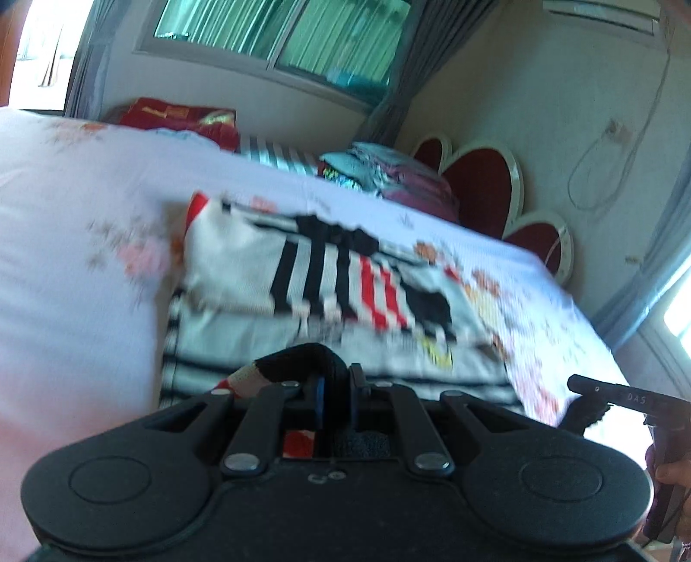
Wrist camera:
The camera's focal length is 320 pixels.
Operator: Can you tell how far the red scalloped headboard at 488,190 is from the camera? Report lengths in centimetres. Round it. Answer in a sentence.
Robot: The red scalloped headboard at 488,190 is at a depth of 154 centimetres.
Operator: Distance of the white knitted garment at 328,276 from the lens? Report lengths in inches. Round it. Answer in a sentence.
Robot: The white knitted garment at 328,276 appears at a camera distance of 16 inches.
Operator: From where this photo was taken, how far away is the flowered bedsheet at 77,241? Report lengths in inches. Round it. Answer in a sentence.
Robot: The distance from the camera to the flowered bedsheet at 77,241 is 11 inches.
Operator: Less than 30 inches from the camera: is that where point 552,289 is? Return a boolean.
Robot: False
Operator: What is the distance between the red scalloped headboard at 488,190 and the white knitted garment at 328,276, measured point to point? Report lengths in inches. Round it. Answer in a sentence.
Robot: Going straight from the red scalloped headboard at 488,190 to the white knitted garment at 328,276 covers 59 inches.
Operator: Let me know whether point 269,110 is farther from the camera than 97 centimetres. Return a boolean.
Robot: True
